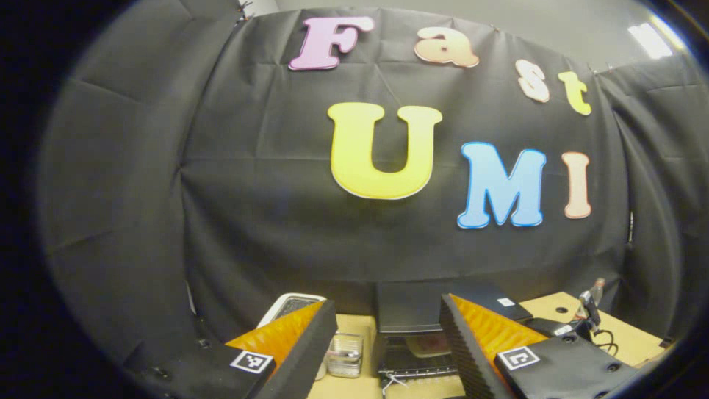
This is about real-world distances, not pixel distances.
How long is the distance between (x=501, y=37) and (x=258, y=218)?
49.82 inches

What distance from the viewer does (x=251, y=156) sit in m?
0.681

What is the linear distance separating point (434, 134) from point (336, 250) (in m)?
0.512

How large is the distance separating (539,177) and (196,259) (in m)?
1.291

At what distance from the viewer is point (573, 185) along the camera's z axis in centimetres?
64.2

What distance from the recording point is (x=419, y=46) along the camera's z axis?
66.1 cm

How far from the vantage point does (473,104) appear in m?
0.665

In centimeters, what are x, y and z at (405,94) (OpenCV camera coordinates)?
(15.9, -38.8, 67.9)

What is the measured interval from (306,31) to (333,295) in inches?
43.28

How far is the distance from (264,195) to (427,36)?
881mm

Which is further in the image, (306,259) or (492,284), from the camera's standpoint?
(306,259)

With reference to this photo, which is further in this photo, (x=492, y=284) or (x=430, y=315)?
(x=492, y=284)

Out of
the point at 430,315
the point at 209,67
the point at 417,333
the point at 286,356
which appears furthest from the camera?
the point at 209,67

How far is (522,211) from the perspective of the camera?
0.681m

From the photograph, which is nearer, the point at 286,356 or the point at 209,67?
the point at 286,356

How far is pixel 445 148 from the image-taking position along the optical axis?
68.2 centimetres

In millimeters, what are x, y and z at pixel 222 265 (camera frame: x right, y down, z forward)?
(-464, 257, 694)

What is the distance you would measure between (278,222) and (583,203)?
3.922 ft

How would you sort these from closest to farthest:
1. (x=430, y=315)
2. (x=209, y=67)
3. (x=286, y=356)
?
(x=286, y=356)
(x=430, y=315)
(x=209, y=67)

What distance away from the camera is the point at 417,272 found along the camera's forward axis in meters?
0.703

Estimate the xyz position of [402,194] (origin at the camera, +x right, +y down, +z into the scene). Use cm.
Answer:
(14.1, -1.7, 67.5)

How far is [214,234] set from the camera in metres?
0.687

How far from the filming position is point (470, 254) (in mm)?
697
